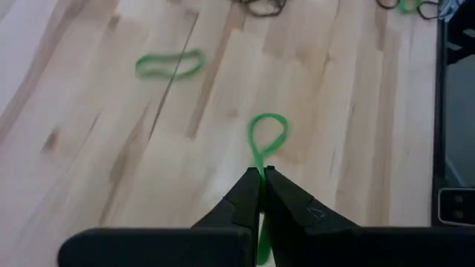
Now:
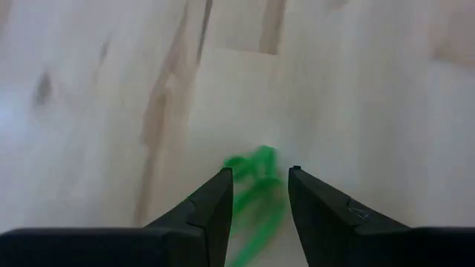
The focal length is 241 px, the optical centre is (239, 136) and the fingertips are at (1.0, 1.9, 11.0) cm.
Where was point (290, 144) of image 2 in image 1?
[192, 197]
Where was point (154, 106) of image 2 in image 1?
[120, 160]
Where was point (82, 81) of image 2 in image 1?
[77, 139]
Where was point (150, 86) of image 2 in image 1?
[119, 148]
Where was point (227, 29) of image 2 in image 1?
[170, 120]
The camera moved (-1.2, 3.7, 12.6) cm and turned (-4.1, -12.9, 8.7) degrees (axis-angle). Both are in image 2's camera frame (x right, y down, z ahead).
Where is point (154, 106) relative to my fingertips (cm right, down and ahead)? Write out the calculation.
Same point in image 1: (120, 160)
Lens distortion: small
Without the rotation = (120, 160) rotated by (4.1, 12.9, -8.7) degrees = (185, 154)
Shift in y = 154 - 106 = 48 px
Pixels from centre = 154 - 136 = 18 px
Depth = (focal length * move down - pixels from centre * move ahead) / shift = (241 * 3.7 - 18 * 12.6) / 48 = (891.7 - 226.8) / 48 = 664.9 / 48 = 13.9 cm
Right of the camera = (x - centre x) * depth / focal length = (154 - 239) * 13.9 / 241 = -4.9 cm
Down from the camera = (y - centre y) * depth / focal length = (106 - 136) * 13.9 / 241 = -1.7 cm
From the fingertips = (right, down, depth) - fingertips = (-4.9, -1.7, 13.9) - (1.0, 1.9, 11.0) = (-5.9, -3.6, 2.9) cm
Is that point where the fingertips would close? no
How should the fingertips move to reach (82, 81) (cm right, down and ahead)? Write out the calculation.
Same point in image 1: (77, 139)
Lens distortion: small
Without the rotation = (77, 139) rotated by (4.1, 12.9, -8.7) degrees = (147, 140)
Shift in x = 147 - 82 = 65 px
Pixels from centre = 147 - 239 = -92 px
Depth = (focal length * move right - pixels from centre * move ahead) / shift = (241 * (-1.2) - (-92) * 12.6) / 65 = (-289.2 - (-1159.2)) / 65 = 870 / 65 = 13.4 cm
Right of the camera: about -8.9 cm
Down from the camera: about -3.0 cm
From the fingertips = (right, down, depth) - fingertips = (-8.9, -3.0, 13.4) - (1.0, 1.9, 11.0) = (-9.9, -4.9, 2.4) cm
Is that point where the fingertips would close? no
